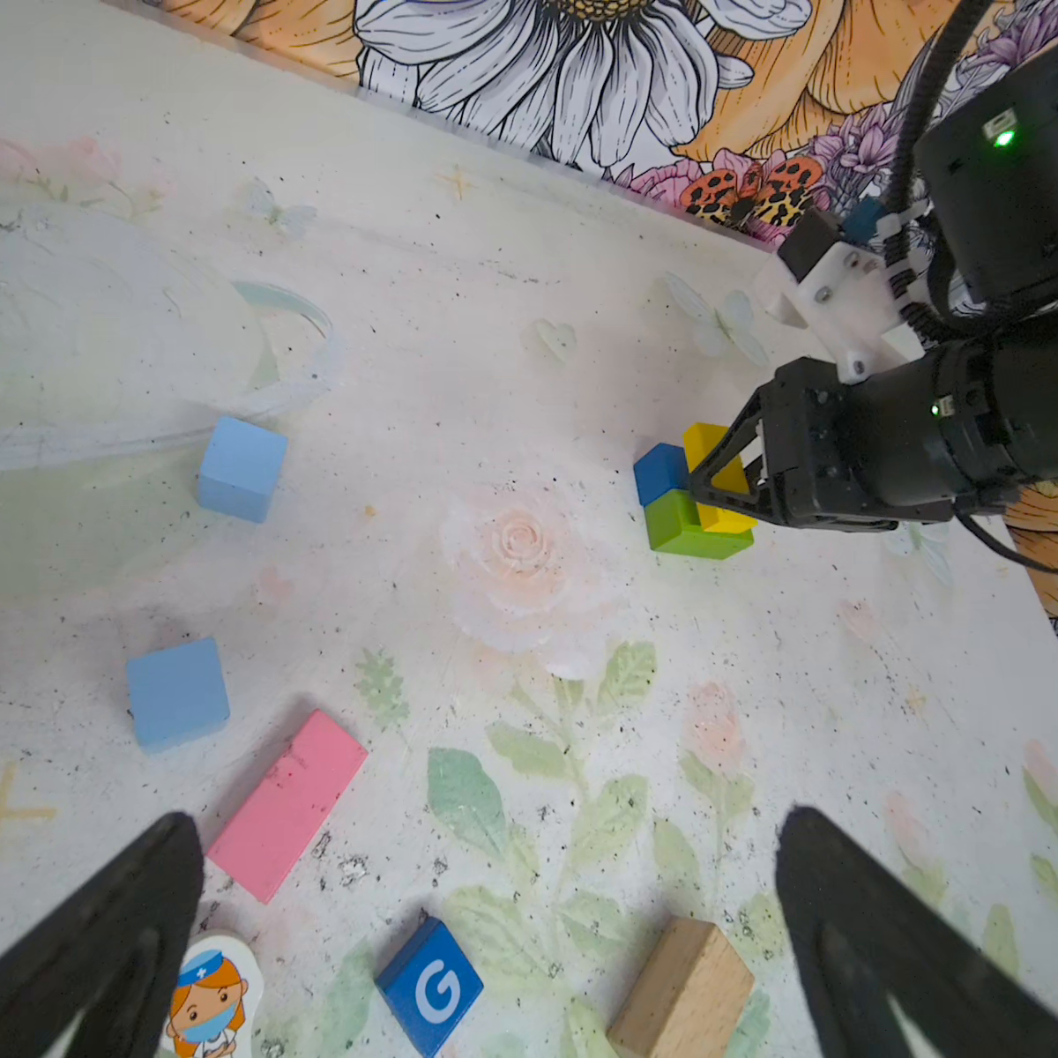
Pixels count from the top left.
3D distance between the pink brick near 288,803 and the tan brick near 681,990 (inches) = 7.1
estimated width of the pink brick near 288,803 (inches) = 1.1
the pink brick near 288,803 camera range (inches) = 9.0
